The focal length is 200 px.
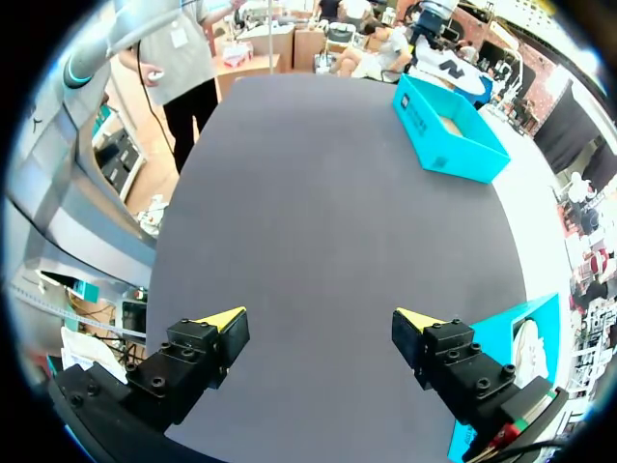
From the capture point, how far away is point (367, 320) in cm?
31.5

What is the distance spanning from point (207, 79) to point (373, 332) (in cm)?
123.4

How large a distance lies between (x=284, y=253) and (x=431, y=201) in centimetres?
36.3

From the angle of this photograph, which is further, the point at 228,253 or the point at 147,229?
the point at 147,229

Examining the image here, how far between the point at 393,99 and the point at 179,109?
0.99 metres

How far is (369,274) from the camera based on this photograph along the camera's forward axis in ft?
1.15

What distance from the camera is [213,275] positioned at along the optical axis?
34.2 centimetres

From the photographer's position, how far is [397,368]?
274mm

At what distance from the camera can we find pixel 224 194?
41.8 cm

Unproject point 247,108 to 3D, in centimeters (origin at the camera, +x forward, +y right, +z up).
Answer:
(57.2, -20.9, 41.0)

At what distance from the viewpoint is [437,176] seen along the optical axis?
0.46 meters

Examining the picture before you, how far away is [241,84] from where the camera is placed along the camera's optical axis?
26.39 inches

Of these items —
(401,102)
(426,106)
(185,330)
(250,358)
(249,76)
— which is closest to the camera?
(185,330)

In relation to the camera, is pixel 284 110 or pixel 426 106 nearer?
pixel 426 106

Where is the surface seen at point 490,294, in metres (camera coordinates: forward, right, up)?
(0.323, 0.431, -0.148)

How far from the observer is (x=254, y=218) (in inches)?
15.50

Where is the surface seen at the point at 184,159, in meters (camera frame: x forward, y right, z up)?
(0.989, -0.733, 0.423)

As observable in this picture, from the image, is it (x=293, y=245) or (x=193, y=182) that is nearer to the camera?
(x=293, y=245)

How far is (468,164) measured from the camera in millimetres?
418

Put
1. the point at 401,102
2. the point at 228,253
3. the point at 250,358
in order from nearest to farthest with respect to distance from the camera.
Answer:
the point at 250,358, the point at 228,253, the point at 401,102

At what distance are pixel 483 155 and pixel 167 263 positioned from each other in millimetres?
815

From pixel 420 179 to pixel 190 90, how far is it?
3.545 ft

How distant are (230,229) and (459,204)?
1.826 ft
